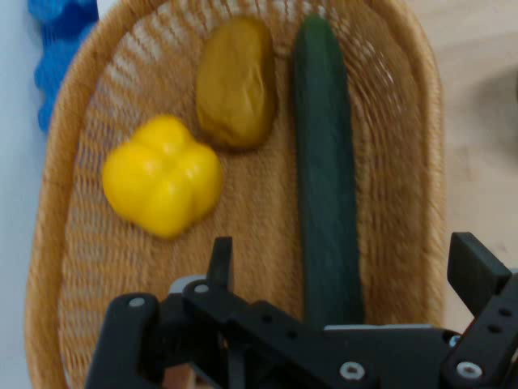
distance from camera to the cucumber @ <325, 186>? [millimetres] The depth is 304 mm.
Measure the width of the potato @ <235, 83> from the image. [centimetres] Somewhere near 5.7 cm.
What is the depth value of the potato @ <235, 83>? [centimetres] It's 33.7 cm away.
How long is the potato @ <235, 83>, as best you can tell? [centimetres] Estimated 9.6 cm.
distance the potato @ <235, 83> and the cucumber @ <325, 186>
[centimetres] Straight line: 9.7 cm.
